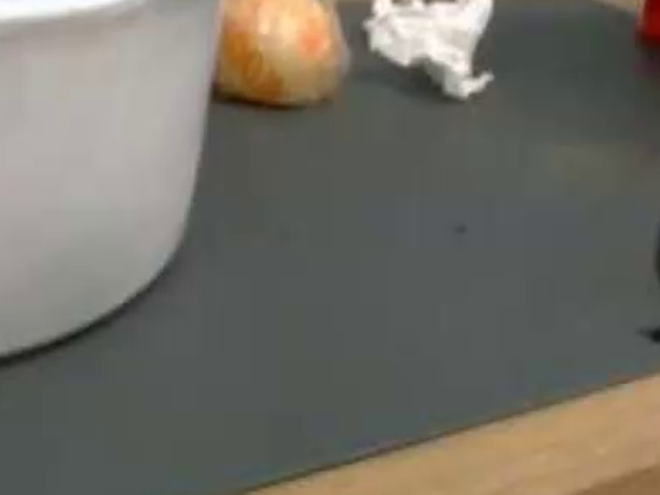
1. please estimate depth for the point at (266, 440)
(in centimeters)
23.9 cm.
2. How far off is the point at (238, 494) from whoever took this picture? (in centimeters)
22.3 cm.
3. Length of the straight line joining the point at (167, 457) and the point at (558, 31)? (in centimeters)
47.0 cm.
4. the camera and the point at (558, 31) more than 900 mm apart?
No.
